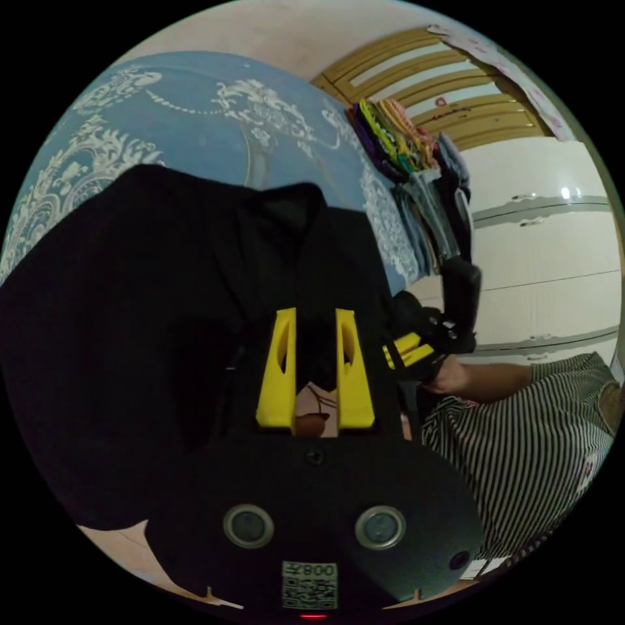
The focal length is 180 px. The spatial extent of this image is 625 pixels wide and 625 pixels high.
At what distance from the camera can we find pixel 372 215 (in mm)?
558

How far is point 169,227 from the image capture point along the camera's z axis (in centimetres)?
16.1

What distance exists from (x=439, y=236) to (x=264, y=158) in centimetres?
80.5

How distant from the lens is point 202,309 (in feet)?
0.638

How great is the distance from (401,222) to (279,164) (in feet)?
2.300

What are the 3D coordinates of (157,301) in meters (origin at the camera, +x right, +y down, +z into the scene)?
(-0.174, -0.020, 0.156)

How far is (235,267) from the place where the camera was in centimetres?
22.4

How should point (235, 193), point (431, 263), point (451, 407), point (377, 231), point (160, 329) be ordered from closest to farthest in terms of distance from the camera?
point (160, 329) → point (235, 193) → point (451, 407) → point (377, 231) → point (431, 263)

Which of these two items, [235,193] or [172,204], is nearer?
[172,204]

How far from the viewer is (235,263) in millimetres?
224

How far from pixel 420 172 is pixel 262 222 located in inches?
33.86

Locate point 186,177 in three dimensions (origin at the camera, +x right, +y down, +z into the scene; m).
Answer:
(-0.177, -0.194, 0.165)

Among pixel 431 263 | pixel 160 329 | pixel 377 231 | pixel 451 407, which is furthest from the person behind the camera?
pixel 431 263

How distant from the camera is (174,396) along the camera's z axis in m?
0.160

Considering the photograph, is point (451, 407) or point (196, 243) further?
point (451, 407)

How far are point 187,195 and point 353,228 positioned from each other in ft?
1.154

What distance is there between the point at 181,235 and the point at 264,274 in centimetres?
12.4

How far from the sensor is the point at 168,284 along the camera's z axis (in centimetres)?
16.5

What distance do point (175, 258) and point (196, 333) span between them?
0.304 feet

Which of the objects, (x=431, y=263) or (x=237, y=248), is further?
(x=431, y=263)

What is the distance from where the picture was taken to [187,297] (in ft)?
0.597

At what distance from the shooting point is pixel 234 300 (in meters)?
0.224

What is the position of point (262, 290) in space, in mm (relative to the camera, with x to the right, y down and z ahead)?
(-75, -41, 248)
